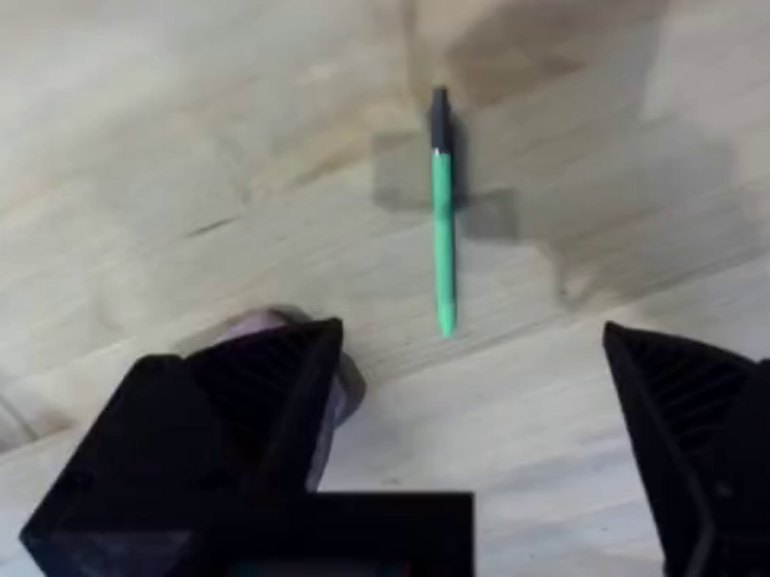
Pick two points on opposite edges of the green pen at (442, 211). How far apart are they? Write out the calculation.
Real size ~ 14.8 cm
Edge pixels: (440, 87), (445, 337)
Apparent size = sqrt((445 - 440)**2 + (337 - 87)**2) = 250 px
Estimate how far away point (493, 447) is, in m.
0.40
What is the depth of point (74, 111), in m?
0.34
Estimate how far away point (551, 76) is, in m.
0.30
